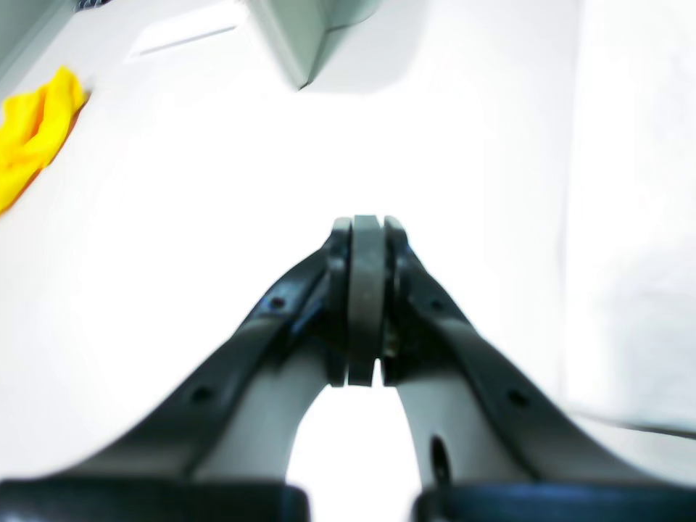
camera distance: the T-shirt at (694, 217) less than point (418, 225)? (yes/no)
yes
